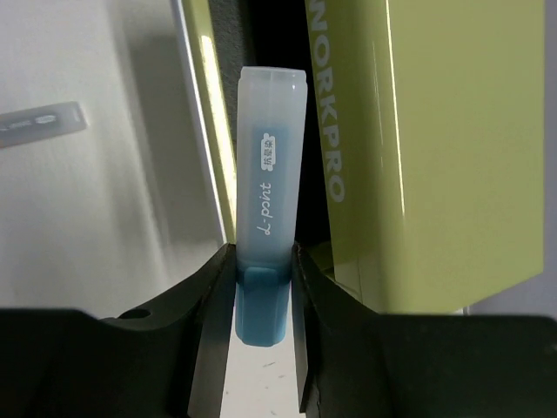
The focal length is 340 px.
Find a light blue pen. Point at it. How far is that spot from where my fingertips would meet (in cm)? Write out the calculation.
Where the fingertips would meet: pixel (264, 252), depth ≈ 14.9 cm
Light blue pen: pixel (271, 93), depth ≈ 11.0 cm
Forward = object depth − fingertip depth = 11.0 − 14.9 = -3.9 cm
Right of the fingertips ≈ 0.4 cm
Down from the fingertips ≈ -5.5 cm
Straight-line distance = √(forward² + right² + down²) = √((-3.9)² + 0.4² + (-5.5)²) = 6.8 cm
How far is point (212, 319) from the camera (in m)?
0.087
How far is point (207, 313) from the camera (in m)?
0.081
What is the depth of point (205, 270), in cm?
11.0
